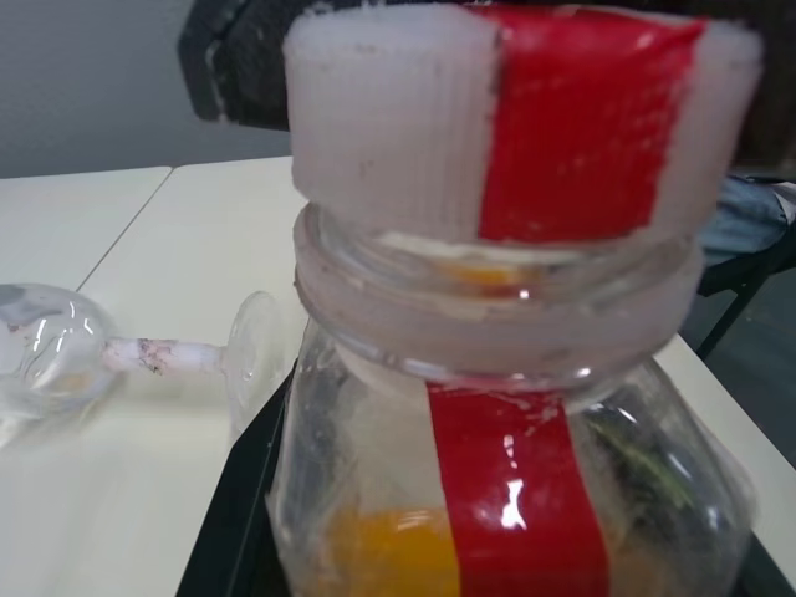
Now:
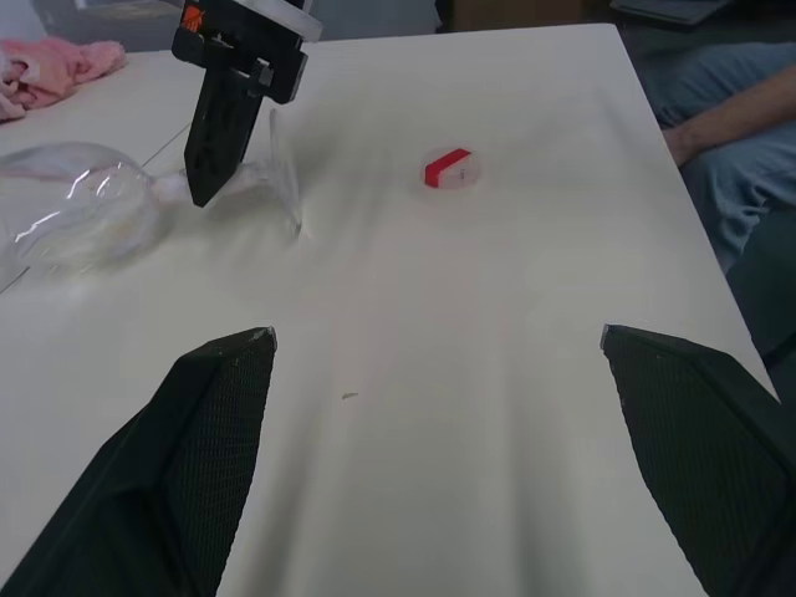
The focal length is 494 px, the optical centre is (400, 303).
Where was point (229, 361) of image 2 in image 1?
on the gripper
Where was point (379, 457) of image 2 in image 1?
out of view
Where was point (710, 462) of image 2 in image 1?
on the gripper
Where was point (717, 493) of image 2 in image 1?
on the gripper
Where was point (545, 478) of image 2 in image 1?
out of view
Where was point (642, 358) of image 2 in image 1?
on the gripper
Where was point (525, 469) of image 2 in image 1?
out of view
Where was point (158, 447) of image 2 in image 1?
on the gripper
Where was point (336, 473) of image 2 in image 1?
out of view
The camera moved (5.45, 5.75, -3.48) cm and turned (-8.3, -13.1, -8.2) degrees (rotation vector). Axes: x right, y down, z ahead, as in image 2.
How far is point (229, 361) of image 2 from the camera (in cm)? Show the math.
Same point in image 1: it moves with the camera, so can't triangulate
Estimated depth ≈ 7.9 cm
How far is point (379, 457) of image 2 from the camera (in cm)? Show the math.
Same point in image 1: out of view, so can't triangulate
Estimated depth ≈ 18.2 cm
